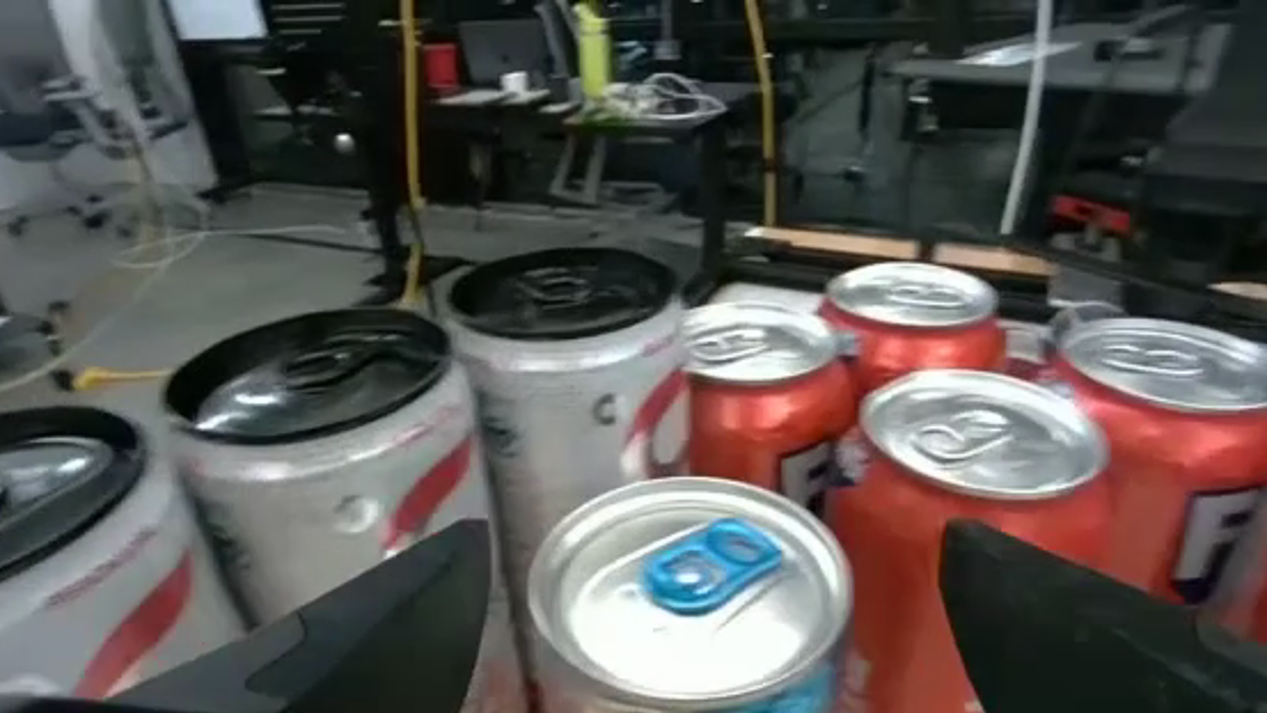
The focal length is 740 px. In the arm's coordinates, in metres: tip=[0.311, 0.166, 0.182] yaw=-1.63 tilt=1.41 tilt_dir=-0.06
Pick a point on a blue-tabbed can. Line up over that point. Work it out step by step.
Blue-tabbed can: pixel (688, 631)
Going straight down, the gripper lands at: (708, 654)
Error right in the picture ≈ -0.003 m
Error up in the picture ≈ 0.005 m
Picture right, in the arm's axes = (cos(yaw), sin(yaw)) = (cos(-1.63), sin(-1.63)) = (-0.059, -0.998)
Picture up, in the arm's axes = (-sin(yaw), cos(yaw)) = (0.998, -0.059)
Move = error right × picture right + error up × picture up = -0.003 × (-0.059, -0.998) + 0.005 × (0.998, -0.059) = (0.005, 0.003) m
Goal = tip + move = (0.311, 0.166) + (0.005, 0.003) = (0.316, 0.169) m
Length of the move = √(0.005² + 0.003²) = 0.006 m
Lined up already (within 0.02 m)? 0.006 < 0.02, so yes
